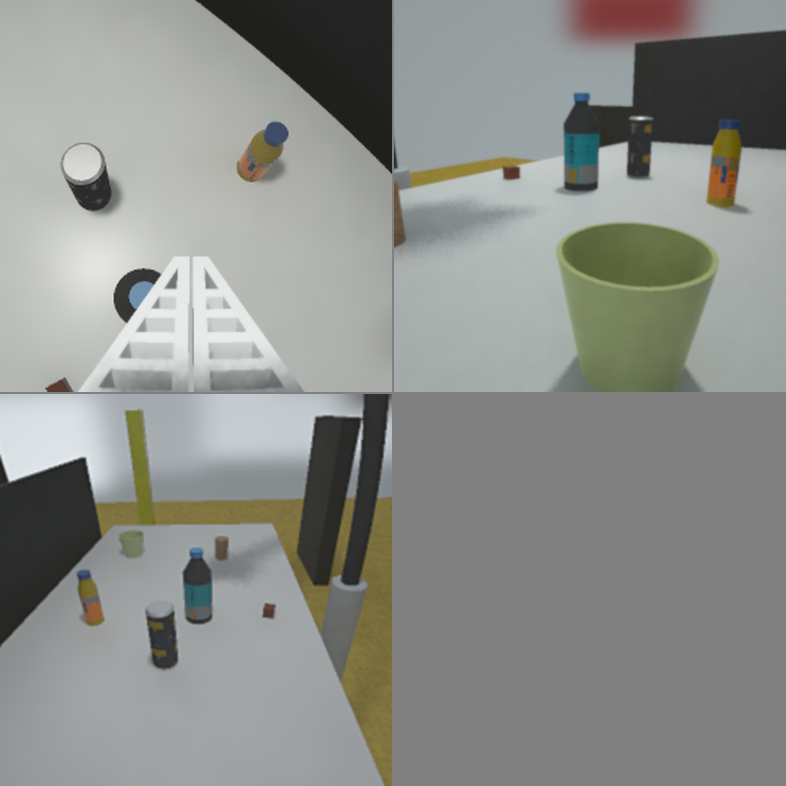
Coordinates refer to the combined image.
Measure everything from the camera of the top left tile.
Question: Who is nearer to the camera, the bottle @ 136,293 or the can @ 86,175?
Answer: The bottle

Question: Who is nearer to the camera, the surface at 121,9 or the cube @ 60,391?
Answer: The cube @ 60,391

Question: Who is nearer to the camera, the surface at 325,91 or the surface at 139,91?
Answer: The surface at 139,91

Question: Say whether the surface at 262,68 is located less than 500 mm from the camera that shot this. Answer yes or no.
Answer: No

